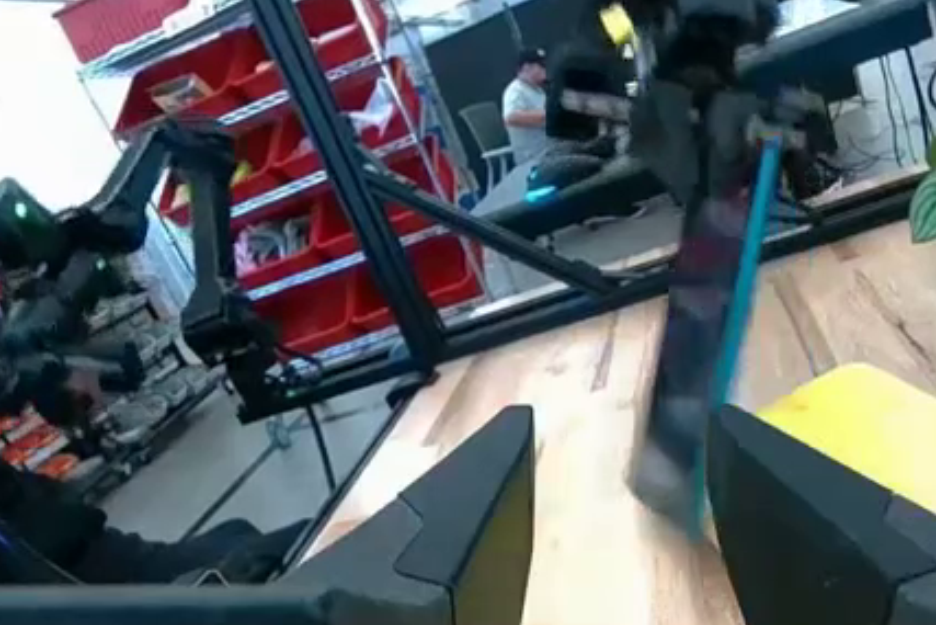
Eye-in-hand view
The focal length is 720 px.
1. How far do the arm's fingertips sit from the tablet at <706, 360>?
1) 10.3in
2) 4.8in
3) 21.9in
1) 10.3in
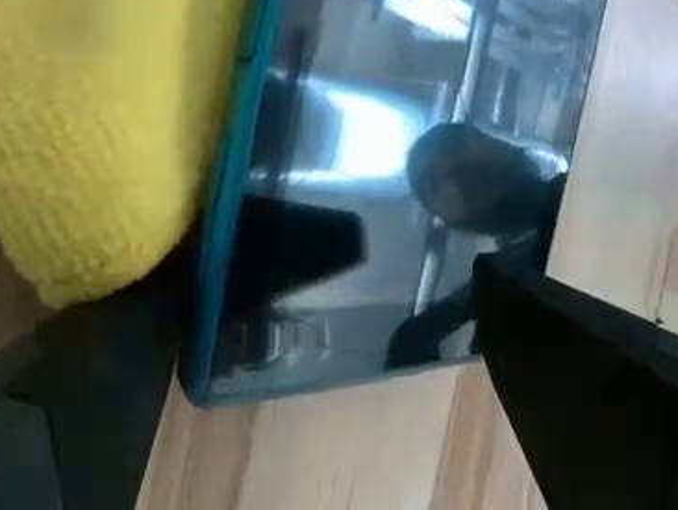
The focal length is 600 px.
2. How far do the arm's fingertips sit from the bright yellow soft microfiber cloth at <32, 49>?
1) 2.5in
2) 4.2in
1) 2.5in
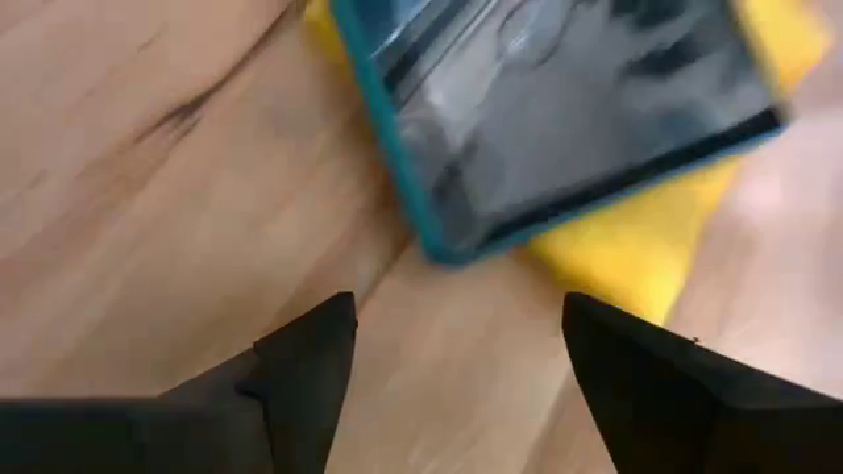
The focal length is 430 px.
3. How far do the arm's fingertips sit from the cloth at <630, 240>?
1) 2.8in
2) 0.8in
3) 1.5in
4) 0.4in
1) 2.8in
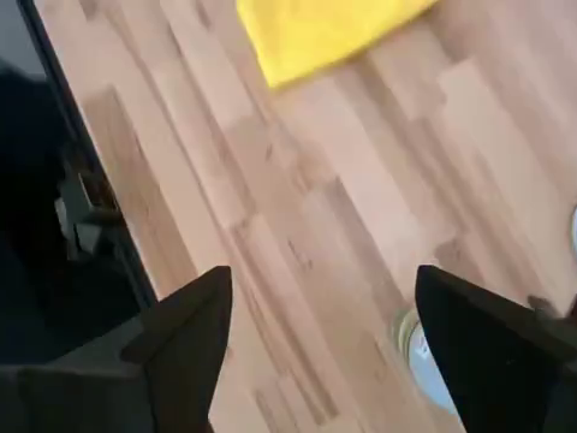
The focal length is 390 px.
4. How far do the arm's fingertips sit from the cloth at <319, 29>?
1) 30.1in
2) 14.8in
2) 14.8in
